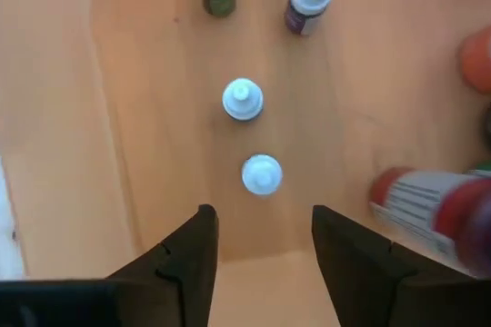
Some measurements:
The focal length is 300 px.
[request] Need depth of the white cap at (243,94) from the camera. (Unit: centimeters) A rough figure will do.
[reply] It's about 12 centimeters away.
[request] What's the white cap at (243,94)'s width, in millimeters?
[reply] Roughly 17 millimeters.
